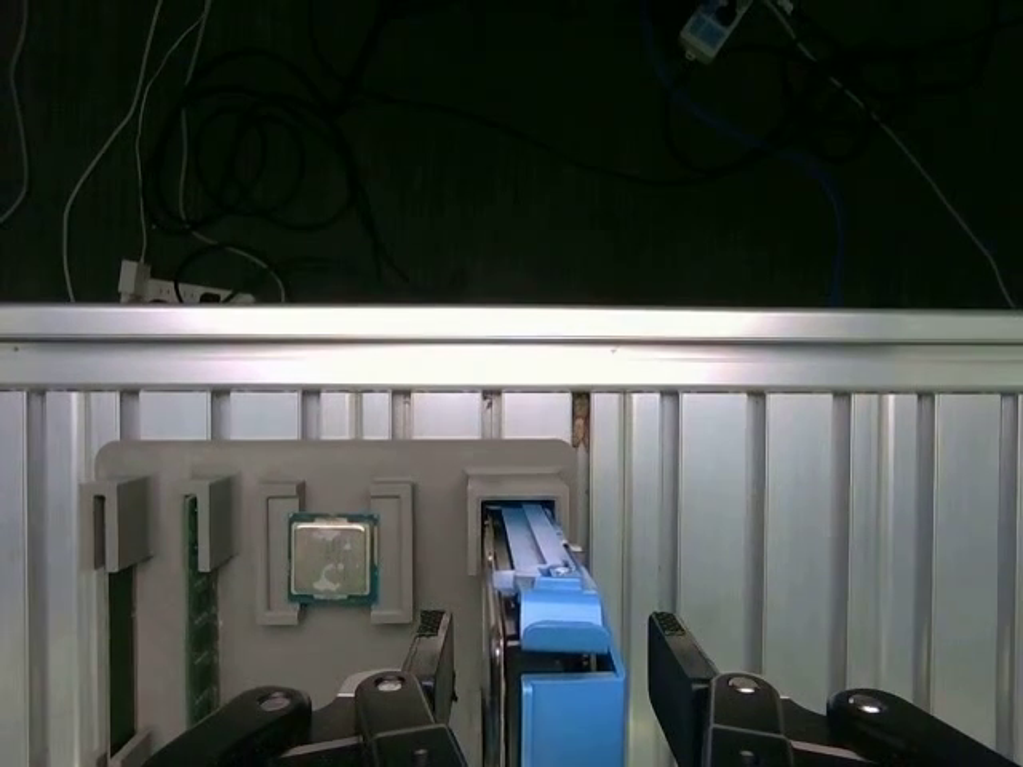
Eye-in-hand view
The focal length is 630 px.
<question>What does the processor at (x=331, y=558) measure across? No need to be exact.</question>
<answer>It's about 4 centimetres across.</answer>
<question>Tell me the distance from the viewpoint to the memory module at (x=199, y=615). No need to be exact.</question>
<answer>Around 25 centimetres.</answer>
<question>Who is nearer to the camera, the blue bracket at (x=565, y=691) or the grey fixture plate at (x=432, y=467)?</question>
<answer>The blue bracket is the nearer one.</answer>
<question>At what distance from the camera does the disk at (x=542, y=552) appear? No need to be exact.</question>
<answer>The disk at (x=542, y=552) sits about 17 centimetres away.</answer>
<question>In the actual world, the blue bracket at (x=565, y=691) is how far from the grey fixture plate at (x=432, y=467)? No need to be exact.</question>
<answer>Roughly 16 centimetres in a straight line.</answer>
